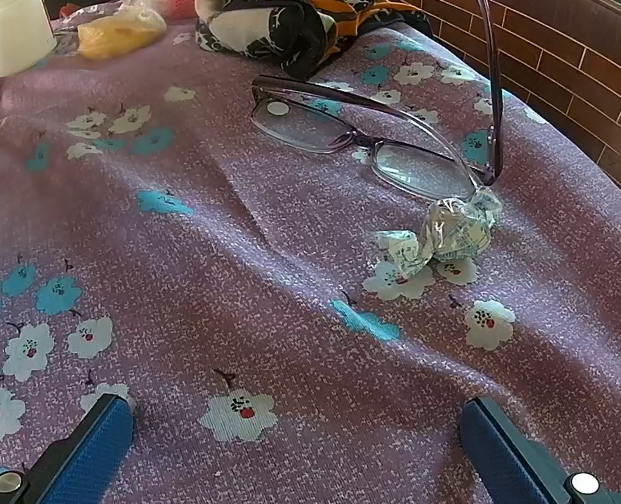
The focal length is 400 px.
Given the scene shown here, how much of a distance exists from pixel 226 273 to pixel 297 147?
8.4 cm

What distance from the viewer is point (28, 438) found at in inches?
3.81

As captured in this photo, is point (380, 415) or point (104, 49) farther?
point (104, 49)

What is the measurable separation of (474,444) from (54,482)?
0.348 feet

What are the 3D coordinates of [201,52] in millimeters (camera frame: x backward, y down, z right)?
(-276, -160, -84)

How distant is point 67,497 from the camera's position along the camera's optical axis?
6.1 centimetres

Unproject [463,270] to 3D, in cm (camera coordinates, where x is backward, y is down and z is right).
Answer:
(-14.3, 0.6, 5.8)

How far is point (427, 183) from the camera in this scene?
175mm

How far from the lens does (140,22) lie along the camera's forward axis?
0.987 ft

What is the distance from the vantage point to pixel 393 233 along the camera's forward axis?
14.3 centimetres

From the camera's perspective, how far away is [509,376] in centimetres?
11.6

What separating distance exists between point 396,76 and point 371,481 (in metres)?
0.236

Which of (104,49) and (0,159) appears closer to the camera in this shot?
(0,159)

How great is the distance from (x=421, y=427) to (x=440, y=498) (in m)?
0.023

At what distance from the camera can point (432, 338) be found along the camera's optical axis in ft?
0.411

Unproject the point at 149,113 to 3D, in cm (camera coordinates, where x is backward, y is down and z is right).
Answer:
(-21.9, -8.7, -9.8)

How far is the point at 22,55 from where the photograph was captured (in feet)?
1.027

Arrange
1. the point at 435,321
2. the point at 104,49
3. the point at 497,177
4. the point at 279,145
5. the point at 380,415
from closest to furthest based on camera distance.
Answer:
the point at 380,415 → the point at 435,321 → the point at 497,177 → the point at 279,145 → the point at 104,49

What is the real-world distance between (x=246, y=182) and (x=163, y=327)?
7.7cm

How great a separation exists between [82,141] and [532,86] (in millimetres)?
828

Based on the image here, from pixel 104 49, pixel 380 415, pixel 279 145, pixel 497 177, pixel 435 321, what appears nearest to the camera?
pixel 380 415

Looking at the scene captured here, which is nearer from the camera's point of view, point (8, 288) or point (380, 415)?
point (380, 415)

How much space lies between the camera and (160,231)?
15.1 centimetres
